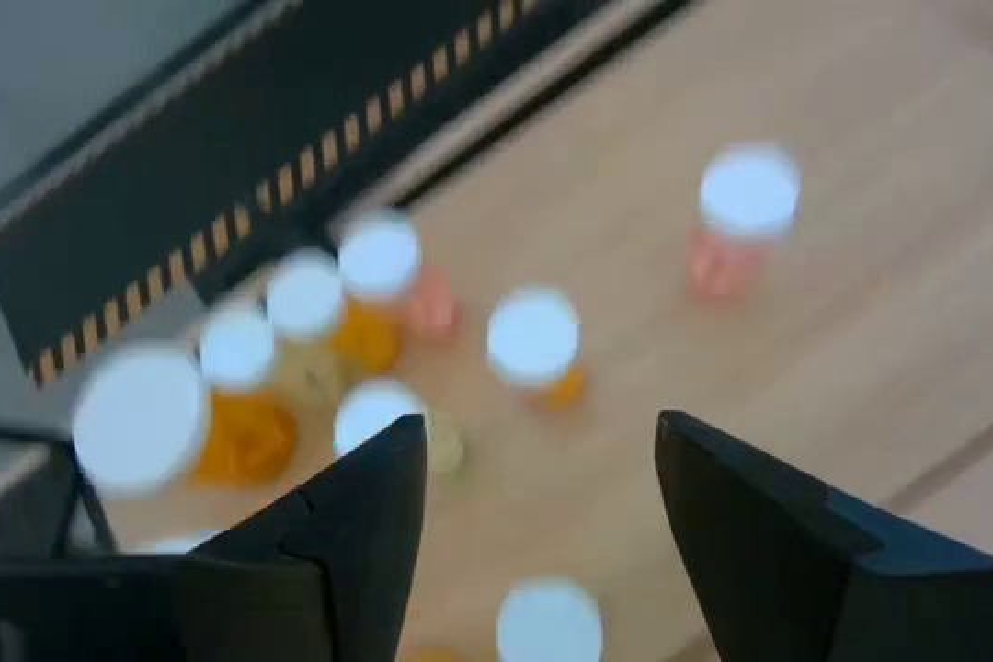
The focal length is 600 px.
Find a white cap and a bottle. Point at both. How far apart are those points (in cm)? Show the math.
White cap: pixel (142, 405), depth ≈ 18.2 cm
Bottle: pixel (751, 182), depth ≈ 16.9 cm
Difference across the image ≈ 19.2 cm
Depth difference = 18.2 - 16.9 = 1.3 cm
Distance = sqrt(difference across the image^2 + depth difference^2) = sqrt(19.2^2 + 1.3^2) = 19.2 cm
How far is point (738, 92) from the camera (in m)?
0.24
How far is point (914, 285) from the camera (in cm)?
20.9
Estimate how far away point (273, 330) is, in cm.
18.7
